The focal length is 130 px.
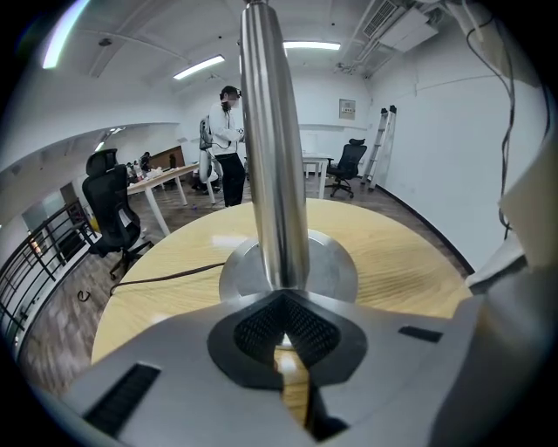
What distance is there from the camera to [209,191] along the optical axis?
6.950 feet

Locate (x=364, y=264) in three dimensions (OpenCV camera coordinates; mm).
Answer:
(124, 58, 173)

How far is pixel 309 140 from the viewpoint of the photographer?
1.384 m

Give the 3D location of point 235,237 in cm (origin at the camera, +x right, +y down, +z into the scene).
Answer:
(-8.6, 2.3, 24.2)

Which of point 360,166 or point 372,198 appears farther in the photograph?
point 360,166

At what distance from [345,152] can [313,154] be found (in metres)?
1.495

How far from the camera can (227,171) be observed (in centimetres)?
144.0

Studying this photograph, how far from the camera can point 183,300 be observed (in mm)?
134

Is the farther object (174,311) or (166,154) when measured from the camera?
(166,154)

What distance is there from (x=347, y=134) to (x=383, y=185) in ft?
5.783

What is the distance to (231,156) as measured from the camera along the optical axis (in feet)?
4.487

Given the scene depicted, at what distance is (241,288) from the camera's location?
0.400ft

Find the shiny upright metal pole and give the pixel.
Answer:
(272, 158)

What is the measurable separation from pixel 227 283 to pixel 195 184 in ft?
11.691

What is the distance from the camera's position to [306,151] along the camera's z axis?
1.463 metres

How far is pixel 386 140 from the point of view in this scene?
196.6cm

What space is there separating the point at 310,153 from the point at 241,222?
1.501 m

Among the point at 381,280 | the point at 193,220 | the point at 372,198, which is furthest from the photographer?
the point at 372,198
